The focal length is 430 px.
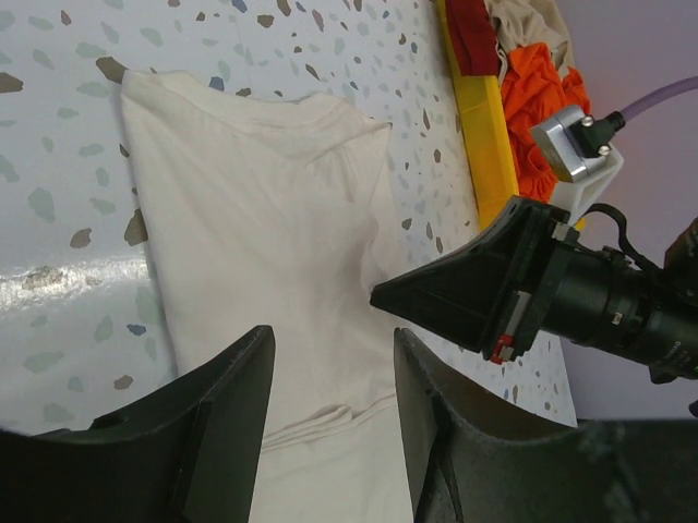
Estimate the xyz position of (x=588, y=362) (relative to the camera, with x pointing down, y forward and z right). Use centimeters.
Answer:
(17.0, 73.8, 40.7)

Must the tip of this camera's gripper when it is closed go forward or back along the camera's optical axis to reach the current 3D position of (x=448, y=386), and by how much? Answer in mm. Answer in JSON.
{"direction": "back", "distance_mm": 56}

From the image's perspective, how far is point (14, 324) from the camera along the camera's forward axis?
21.8 centimetres

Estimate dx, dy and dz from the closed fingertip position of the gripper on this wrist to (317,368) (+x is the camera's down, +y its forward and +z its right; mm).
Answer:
(61, 203, -23)

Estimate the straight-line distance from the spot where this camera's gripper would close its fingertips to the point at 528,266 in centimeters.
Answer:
15.2

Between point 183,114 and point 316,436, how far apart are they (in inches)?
10.36

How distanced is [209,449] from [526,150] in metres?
0.572

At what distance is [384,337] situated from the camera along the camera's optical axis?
1.349 ft

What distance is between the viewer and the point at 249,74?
0.342 m

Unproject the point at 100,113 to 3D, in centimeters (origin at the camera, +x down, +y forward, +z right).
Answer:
(-9.4, 26.0, -15.8)

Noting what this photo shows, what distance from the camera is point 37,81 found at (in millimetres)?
239

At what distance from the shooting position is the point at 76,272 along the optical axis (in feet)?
0.789

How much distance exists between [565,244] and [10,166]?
0.994 feet

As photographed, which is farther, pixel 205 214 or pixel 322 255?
pixel 322 255

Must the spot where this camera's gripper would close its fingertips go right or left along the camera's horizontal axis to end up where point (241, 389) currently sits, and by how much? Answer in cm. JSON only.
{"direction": "left", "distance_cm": 1.9}

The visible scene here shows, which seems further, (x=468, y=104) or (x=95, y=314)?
(x=468, y=104)

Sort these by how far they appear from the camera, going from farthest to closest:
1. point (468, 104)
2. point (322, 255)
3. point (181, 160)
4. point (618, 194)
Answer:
point (618, 194)
point (468, 104)
point (322, 255)
point (181, 160)

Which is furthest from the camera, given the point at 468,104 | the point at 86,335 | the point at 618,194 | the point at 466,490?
the point at 618,194

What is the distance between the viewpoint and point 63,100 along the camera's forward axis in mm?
247

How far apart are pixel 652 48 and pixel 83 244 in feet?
2.445

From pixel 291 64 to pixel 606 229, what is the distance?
56.7 cm

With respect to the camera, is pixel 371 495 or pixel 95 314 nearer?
pixel 95 314

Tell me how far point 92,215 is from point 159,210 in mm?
40

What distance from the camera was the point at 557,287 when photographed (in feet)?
0.786

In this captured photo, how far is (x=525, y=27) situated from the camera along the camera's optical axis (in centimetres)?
54.3

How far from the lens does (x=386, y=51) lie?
0.476 meters

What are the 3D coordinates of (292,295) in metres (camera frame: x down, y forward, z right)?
(0.025, 0.343, -0.051)
